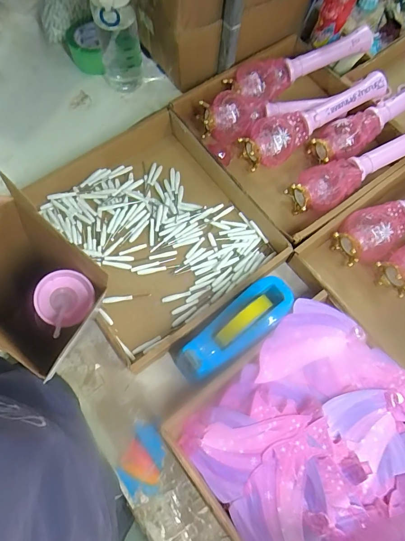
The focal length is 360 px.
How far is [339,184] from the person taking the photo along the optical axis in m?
0.678

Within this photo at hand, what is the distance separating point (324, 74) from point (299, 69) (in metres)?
0.075

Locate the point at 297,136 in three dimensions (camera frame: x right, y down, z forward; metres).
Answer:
(0.194, -0.272, 0.726)

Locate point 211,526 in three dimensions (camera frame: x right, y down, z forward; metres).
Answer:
(0.013, 0.375, 0.524)

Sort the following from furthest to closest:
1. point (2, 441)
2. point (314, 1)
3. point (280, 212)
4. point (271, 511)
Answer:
1. point (314, 1)
2. point (280, 212)
3. point (271, 511)
4. point (2, 441)

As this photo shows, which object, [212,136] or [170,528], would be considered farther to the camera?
[212,136]

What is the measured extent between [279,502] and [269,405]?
4.98 inches

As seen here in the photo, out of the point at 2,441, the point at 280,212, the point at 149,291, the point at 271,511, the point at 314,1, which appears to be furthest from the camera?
the point at 314,1

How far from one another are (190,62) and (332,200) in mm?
427

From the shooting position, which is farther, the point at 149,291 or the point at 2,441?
the point at 149,291

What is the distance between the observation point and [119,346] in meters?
0.580

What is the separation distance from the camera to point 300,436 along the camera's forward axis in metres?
0.508

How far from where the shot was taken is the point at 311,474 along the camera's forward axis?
19.54 inches

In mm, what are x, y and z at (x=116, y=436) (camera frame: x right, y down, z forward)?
(-134, 258, 555)

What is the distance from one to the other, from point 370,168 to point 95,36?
70.3 cm

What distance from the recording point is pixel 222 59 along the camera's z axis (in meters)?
0.796

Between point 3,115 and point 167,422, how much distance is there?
2.376ft

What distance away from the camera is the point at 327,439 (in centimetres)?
50.7

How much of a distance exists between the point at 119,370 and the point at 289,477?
30.3 centimetres

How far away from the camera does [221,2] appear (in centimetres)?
68.1

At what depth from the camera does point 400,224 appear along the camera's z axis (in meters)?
0.663

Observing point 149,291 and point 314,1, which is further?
point 314,1

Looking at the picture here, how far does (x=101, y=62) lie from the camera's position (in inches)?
32.57
